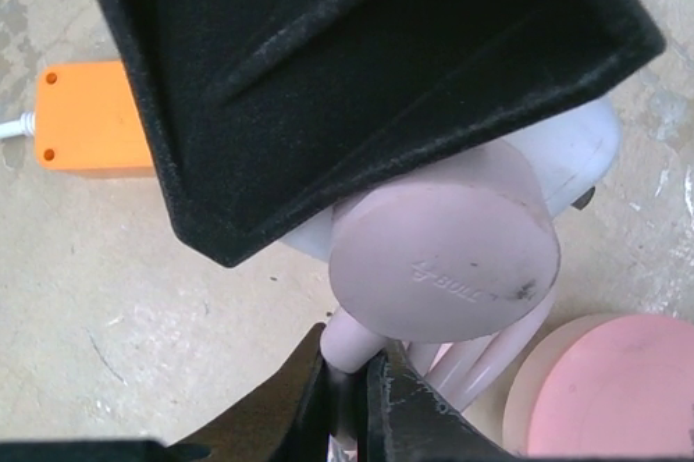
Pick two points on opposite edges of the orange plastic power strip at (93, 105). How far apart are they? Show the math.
Actual span ≈ 5.2 cm
Endpoints: (93, 63), (93, 176)
Apparent span = 176 - 63 = 113 px
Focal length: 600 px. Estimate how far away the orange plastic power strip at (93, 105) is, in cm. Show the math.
Depth = focal length * actual span / apparent span = 600 * 5.2 / 113 = 27.6 cm
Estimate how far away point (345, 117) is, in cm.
8.4
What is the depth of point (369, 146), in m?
0.09
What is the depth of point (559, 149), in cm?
9.8
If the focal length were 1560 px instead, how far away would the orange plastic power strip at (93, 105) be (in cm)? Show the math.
Depth = focal length * actual span / apparent span = 1560 * 5.2 / 113 = 71.8 cm
